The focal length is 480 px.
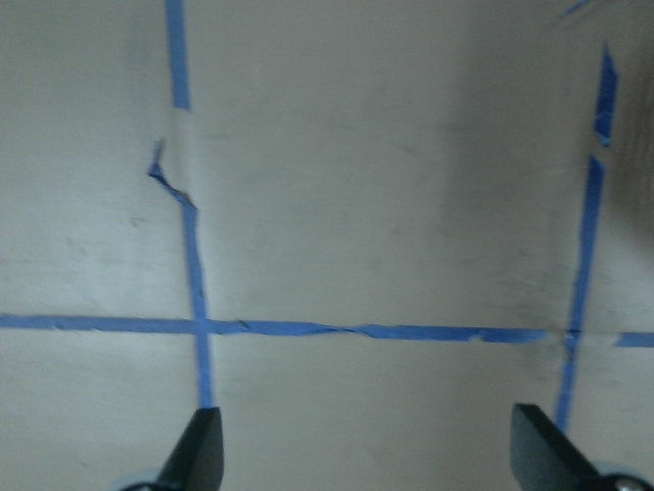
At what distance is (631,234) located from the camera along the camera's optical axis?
0.28 metres

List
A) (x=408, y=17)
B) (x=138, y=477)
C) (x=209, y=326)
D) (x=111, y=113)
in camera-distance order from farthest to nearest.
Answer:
(x=138, y=477) → (x=209, y=326) → (x=111, y=113) → (x=408, y=17)

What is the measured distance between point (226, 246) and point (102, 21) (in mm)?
141

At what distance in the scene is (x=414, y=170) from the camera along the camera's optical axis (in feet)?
0.90

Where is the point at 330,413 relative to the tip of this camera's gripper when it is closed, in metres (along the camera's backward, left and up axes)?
(-0.162, 0.011, -0.056)

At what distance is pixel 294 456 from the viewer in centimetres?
33.2

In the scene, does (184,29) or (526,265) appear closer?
(184,29)

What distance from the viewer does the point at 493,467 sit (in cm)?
32.8

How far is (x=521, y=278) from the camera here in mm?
291

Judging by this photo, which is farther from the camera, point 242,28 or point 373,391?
point 373,391

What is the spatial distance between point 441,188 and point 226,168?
0.416 ft

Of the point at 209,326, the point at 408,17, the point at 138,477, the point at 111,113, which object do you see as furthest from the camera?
the point at 138,477

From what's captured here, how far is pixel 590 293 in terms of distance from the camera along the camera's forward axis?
0.957 ft

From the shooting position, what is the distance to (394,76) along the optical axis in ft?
0.86

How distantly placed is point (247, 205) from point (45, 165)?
0.12m

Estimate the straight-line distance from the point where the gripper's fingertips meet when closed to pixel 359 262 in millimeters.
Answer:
140

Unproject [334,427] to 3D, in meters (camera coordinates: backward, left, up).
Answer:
(-0.324, -0.004, -0.124)

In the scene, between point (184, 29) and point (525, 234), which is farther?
point (525, 234)

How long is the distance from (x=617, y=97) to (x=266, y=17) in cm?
19.7

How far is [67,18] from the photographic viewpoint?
0.855 ft

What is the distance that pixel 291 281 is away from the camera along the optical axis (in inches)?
11.70

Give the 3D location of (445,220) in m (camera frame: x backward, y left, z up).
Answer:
(-0.283, -0.069, 0.015)

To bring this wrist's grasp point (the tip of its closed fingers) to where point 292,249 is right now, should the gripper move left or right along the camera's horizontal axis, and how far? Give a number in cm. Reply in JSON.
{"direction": "left", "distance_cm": 3.4}

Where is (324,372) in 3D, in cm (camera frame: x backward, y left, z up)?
(-31.4, 0.3, -8.4)

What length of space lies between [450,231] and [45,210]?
0.25 metres

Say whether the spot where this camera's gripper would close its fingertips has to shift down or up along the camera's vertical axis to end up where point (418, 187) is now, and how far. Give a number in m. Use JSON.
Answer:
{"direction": "up", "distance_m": 0.091}
